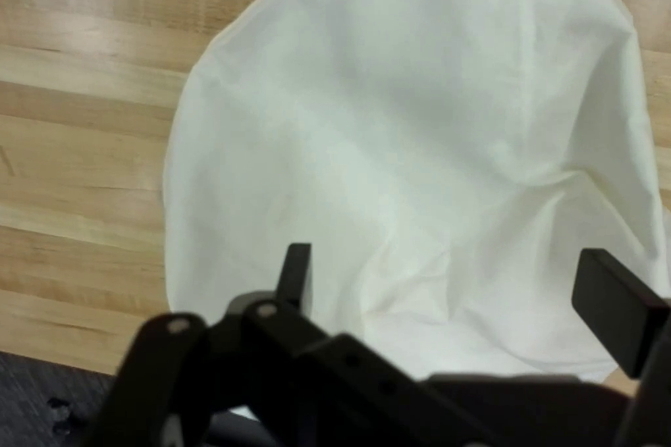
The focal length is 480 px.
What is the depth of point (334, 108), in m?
0.272
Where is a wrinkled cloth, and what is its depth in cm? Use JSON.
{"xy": [409, 138], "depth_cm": 26.7}
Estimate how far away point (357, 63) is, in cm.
24.0
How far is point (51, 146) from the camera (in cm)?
35.4
